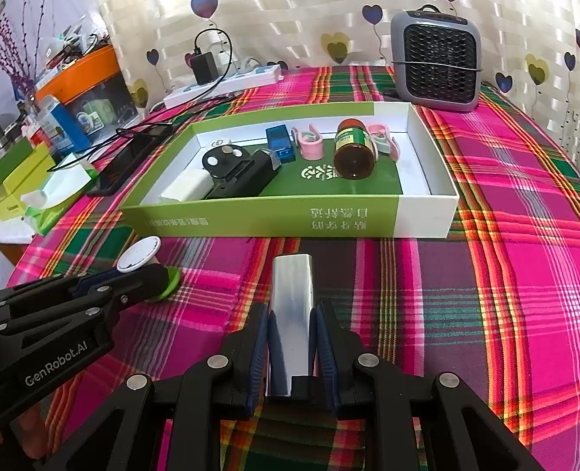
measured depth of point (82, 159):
31.4 centimeters
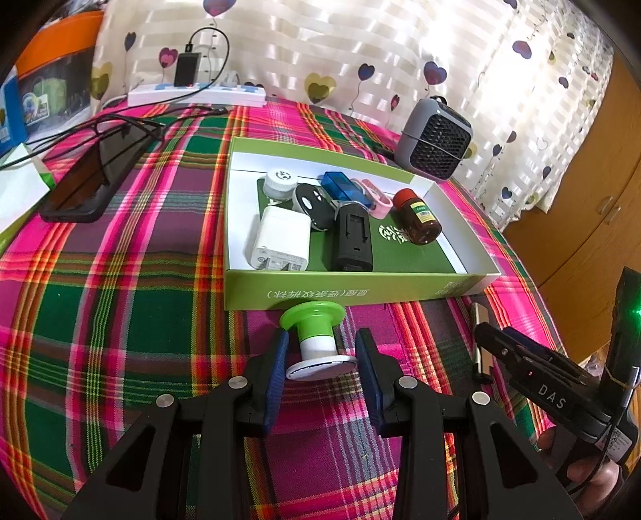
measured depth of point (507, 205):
73.3 centimeters
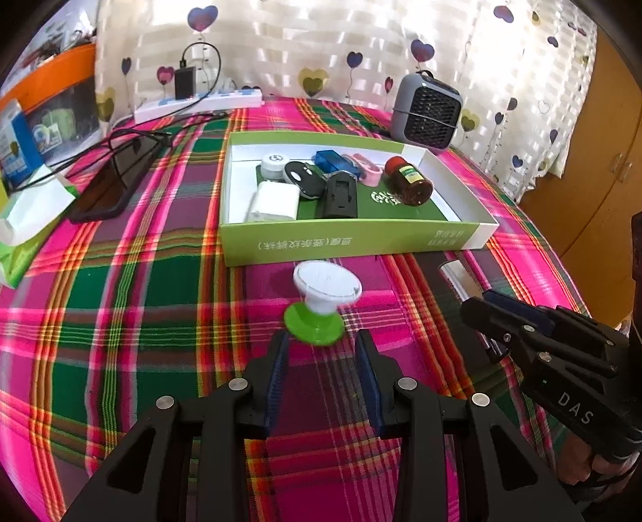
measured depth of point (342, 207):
17.4 centimeters
